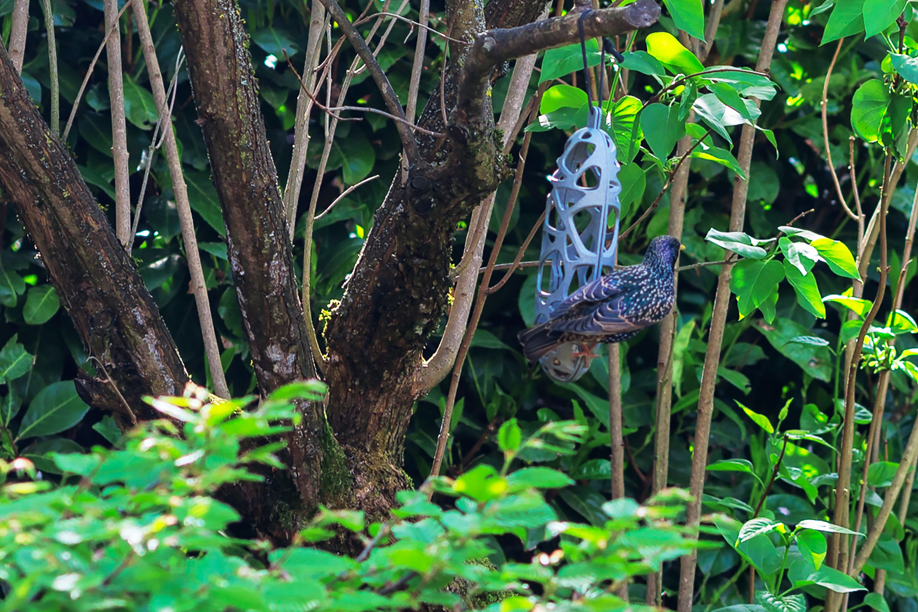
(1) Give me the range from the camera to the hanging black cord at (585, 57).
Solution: 48.4 in
